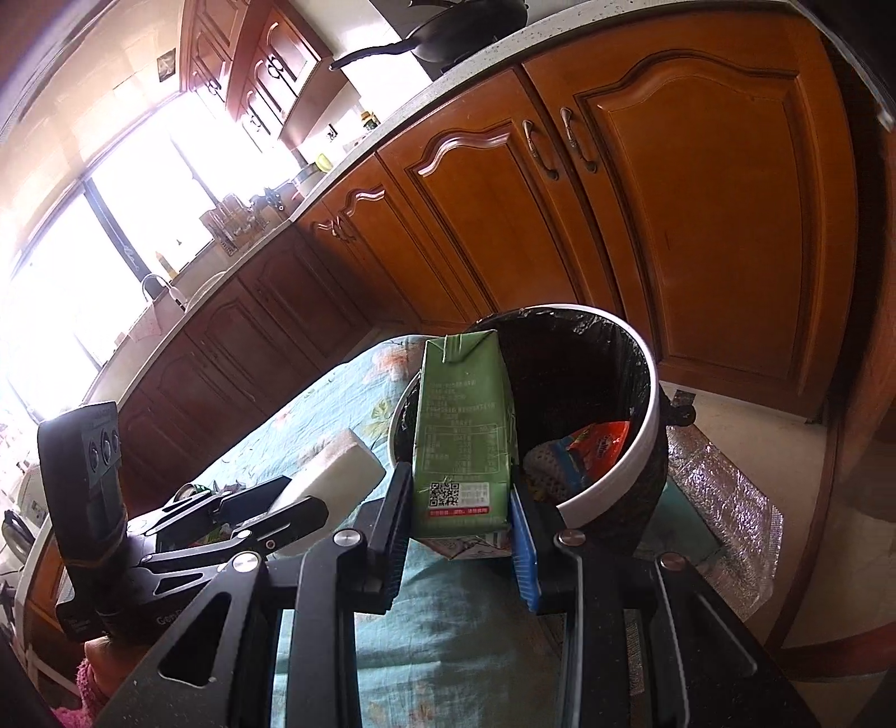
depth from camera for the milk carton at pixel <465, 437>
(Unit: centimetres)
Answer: Depth: 12.2 cm.
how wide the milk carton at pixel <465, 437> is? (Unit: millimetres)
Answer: It's about 36 mm across.
